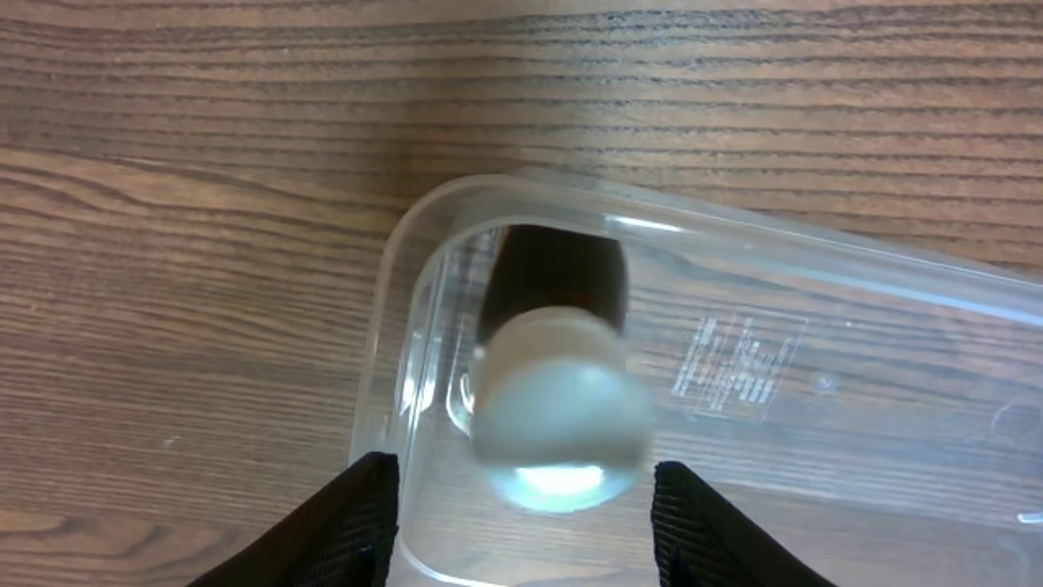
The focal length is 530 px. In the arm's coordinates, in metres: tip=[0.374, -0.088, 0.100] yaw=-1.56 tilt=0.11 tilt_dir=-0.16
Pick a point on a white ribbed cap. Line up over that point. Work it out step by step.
White ribbed cap: at (545, 470)
Spot straight below the gripper: (517, 288)
Offset right in the picture ≈ 0.007 m
Offset up in the picture ≈ -0.022 m
Picture right, in the arm's axes = (cos(yaw), sin(yaw)) = (cos(-1.56), sin(-1.56)) = (0.011, -1.000)
Picture up, in the arm's axes = (-sin(yaw), cos(yaw)) = (1.000, 0.011)
Move = offset right × picture right + offset up × picture up = 0.007 × (0.011, -1.000) + (-0.022) × (1.000, 0.011) = (-0.022, -0.007) m
New position = tip + move = (0.374, -0.088) + (-0.022, -0.007) = (0.352, -0.095) m
Length of the move = √((-0.022)² + (-0.007)²) = 0.023 m
Lined up to begin with (within 0.02 m)? 0.023 ≥ 0.02, so no
